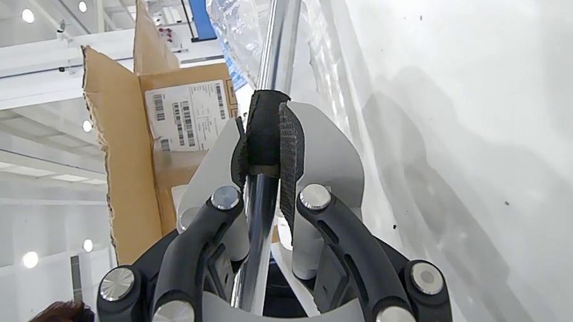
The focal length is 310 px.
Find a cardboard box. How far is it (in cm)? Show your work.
Location: (147, 169)
Edge pixels: (97, 135), (237, 108)
Span in pixels = √((237 − 97)² + (135 − 108)²) = 143 px
Real span ≈ 15.8 cm
Depth = focal length × real span / span in pixels = 310 × 15.8 / 143 = 34.3 cm
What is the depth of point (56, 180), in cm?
518.5
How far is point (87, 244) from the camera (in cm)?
563.6
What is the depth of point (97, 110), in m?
0.27
